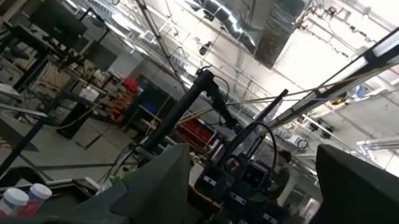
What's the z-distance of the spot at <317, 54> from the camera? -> 10.3 ft
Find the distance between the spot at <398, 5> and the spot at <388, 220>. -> 8.2 ft
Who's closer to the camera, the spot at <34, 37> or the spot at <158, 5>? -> the spot at <34, 37>
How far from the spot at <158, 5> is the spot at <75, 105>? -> 6.2 ft
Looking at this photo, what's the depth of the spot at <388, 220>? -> 0.2 ft
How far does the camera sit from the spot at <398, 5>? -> 6.5 ft
